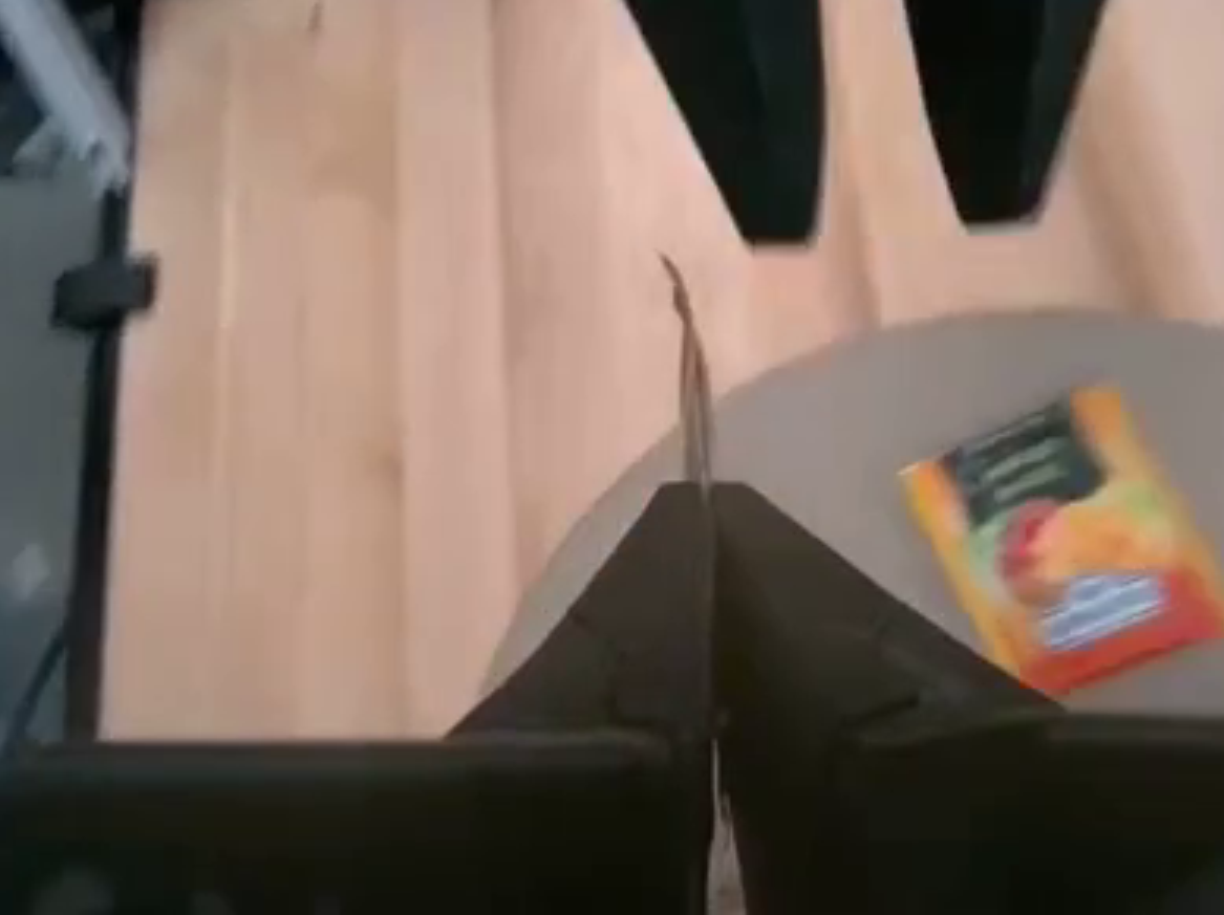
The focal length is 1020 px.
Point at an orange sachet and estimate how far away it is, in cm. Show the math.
Location: (1065, 539)
Edges: (1001, 429), (1134, 664)
Span in the image = sqrt((1134 - 1001)^2 + (664 - 429)^2) = 270 px
Physical span: about 7.4 cm
Depth = focal length * physical span / span in the image = 1020 * 7.4 / 270 = 28.0 cm
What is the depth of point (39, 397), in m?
1.604
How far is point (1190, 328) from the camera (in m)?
0.301
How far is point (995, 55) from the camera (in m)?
0.122
